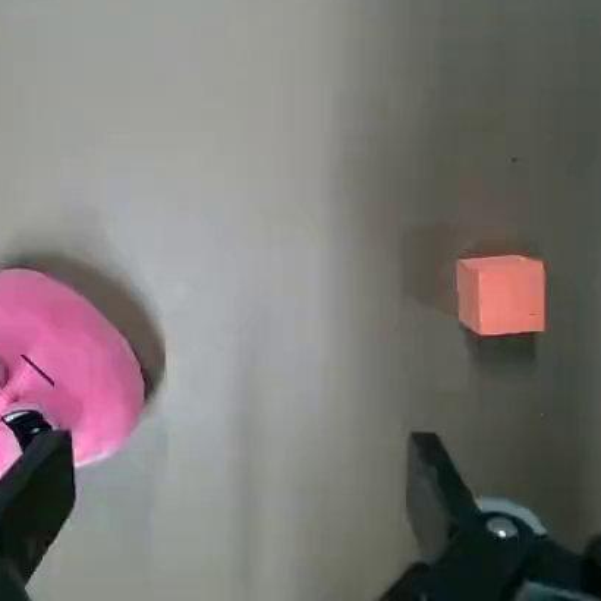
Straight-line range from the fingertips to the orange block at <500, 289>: 40.7cm.
